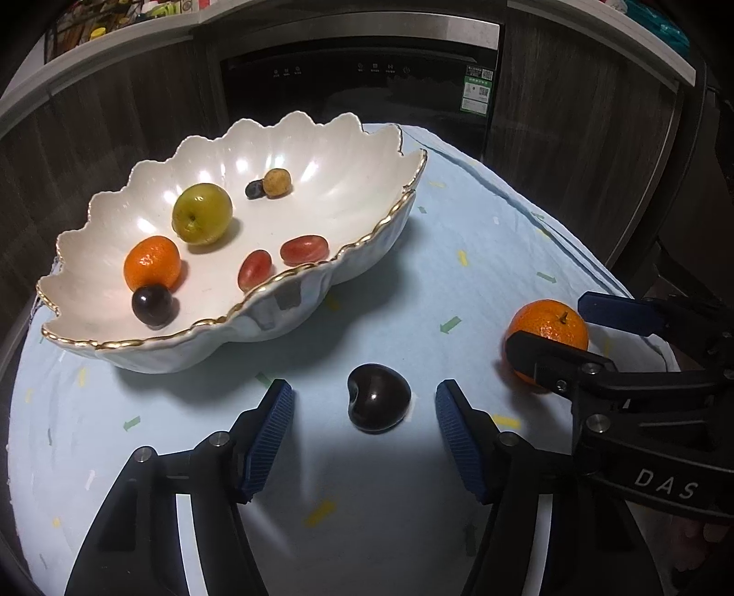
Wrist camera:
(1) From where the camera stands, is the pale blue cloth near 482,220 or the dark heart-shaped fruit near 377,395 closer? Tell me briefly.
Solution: Should be the dark heart-shaped fruit.
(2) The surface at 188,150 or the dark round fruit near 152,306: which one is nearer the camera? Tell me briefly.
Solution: Closer: the dark round fruit near 152,306
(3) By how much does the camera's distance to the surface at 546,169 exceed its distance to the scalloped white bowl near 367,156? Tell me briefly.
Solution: Close to 14.9 cm.
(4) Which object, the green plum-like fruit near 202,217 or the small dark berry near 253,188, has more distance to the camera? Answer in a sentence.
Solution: It's the small dark berry.
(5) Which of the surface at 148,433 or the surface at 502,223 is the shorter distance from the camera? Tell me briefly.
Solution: Should be the surface at 148,433.
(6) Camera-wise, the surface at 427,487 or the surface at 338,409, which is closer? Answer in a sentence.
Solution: The surface at 427,487 is nearer the lens.
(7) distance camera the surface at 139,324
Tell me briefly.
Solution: Somewhere near 13.5 cm.
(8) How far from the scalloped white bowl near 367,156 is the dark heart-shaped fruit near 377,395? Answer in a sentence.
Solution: I'd say 18.4 cm.
